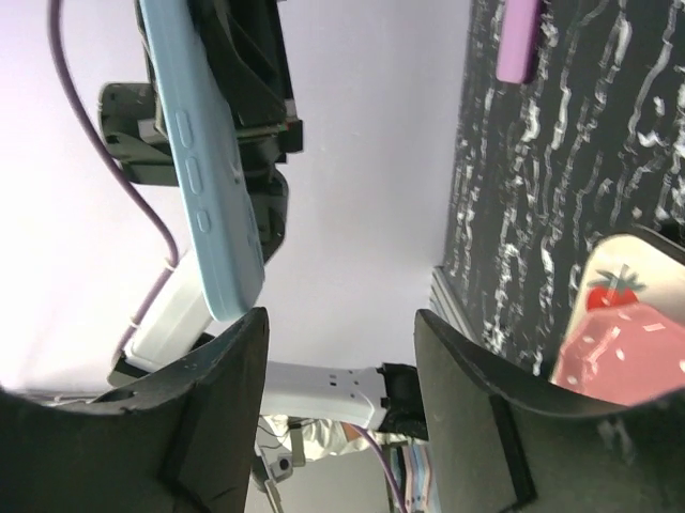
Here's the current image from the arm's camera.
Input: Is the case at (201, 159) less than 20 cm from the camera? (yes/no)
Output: Yes
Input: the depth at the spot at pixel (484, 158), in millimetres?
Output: Depth: 547 mm.
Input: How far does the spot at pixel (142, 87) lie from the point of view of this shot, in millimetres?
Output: Depth: 284 mm.
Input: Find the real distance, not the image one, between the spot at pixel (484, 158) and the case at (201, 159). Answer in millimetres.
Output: Roughly 487 mm.
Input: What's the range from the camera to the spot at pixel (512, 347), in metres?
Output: The camera is 0.482 m from the spot at pixel (512, 347).
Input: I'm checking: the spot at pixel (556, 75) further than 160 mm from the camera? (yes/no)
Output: Yes
